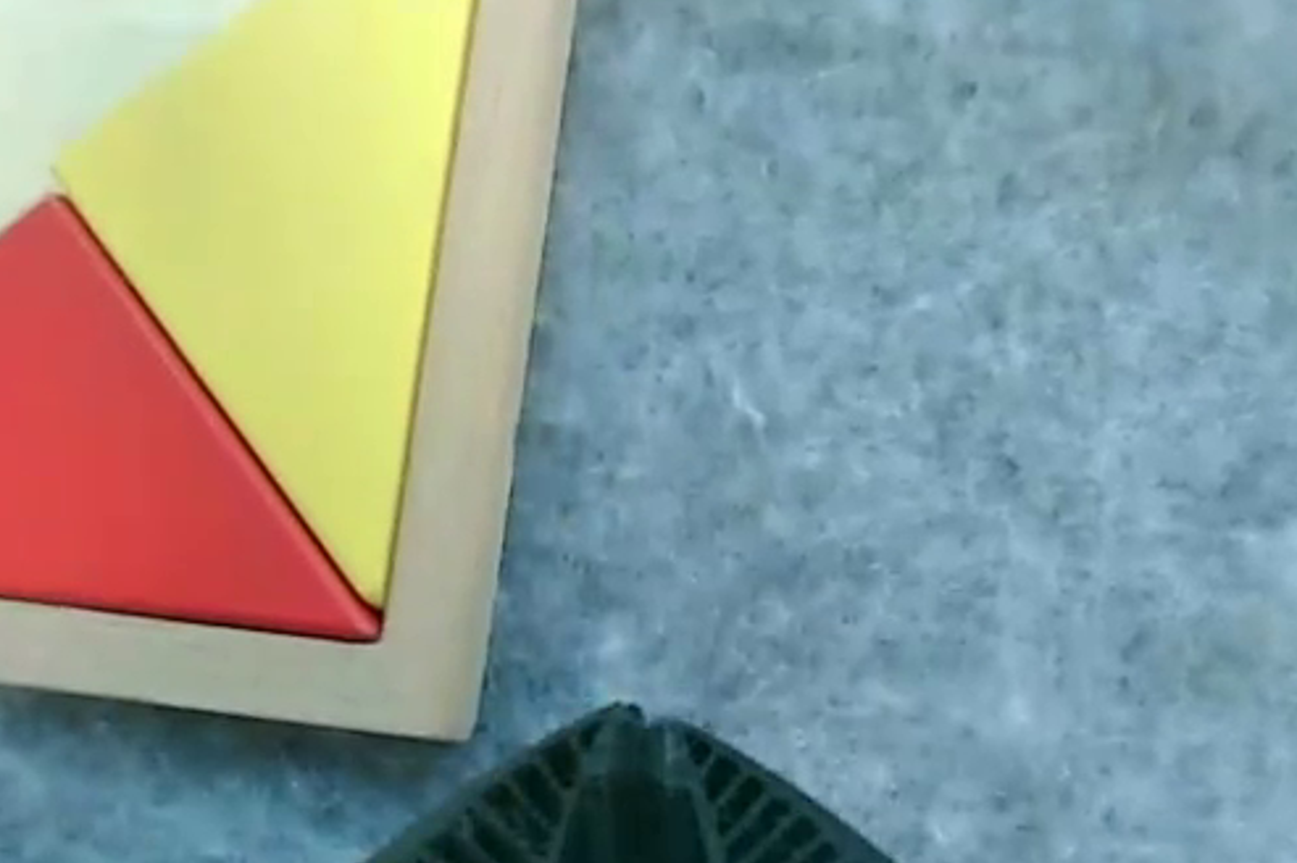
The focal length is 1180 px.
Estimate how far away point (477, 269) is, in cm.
13.8
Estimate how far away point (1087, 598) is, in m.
0.14
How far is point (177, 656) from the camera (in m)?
0.13
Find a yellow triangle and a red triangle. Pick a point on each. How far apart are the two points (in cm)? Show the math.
Yellow triangle: at (261, 190), depth ≈ 13.9 cm
Red triangle: at (40, 451), depth ≈ 13.7 cm
Difference across the image ≈ 3.9 cm
Depth difference = 13.9 − 13.7 = 0.2 cm
Straight-line distance = √(difference across the image² + depth difference²) = √(3.9² + 0.2²) = 3.9 cm
